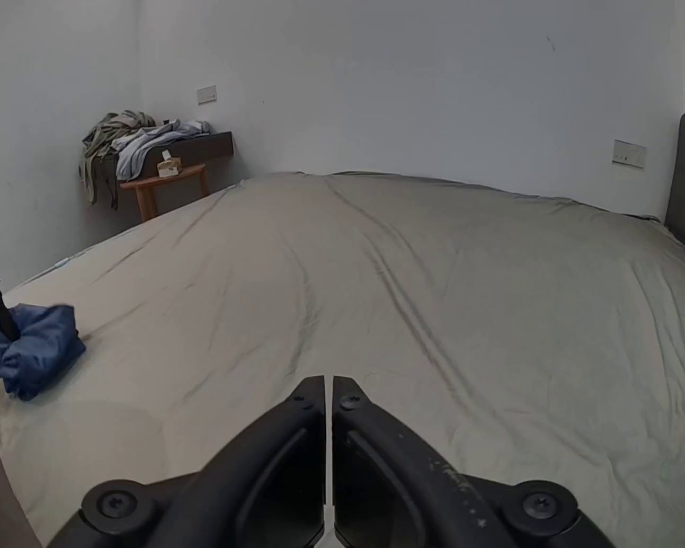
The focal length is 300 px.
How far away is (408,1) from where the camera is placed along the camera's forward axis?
88.3 centimetres

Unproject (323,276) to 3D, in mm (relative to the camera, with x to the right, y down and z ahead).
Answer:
(-36, 5, 580)

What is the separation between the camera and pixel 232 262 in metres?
0.645

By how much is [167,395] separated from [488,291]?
540mm

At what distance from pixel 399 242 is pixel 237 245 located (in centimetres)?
39.6

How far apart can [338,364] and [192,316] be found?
0.894 feet

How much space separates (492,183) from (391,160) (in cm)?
46.4

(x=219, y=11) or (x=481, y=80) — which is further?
(x=219, y=11)

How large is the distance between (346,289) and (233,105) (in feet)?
4.860

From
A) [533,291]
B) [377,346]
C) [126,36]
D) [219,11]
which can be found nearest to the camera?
[377,346]

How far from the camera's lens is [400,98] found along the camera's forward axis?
3.703 ft

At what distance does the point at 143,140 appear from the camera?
1.121 meters

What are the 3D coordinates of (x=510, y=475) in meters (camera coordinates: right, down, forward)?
(0.169, 0.207, 0.231)

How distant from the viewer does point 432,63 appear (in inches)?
39.30

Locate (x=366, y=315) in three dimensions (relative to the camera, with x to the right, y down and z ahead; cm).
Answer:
(3.8, 6.5, 47.4)

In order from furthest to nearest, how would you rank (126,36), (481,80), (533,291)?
(126,36)
(481,80)
(533,291)

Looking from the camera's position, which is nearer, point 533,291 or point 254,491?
point 254,491

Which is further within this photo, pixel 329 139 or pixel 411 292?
pixel 329 139

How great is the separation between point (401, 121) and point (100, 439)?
1.385 metres

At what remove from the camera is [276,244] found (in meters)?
0.716

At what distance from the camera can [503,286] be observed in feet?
1.719

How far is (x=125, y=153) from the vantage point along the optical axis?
1108 mm

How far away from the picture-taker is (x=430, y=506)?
0.047 m
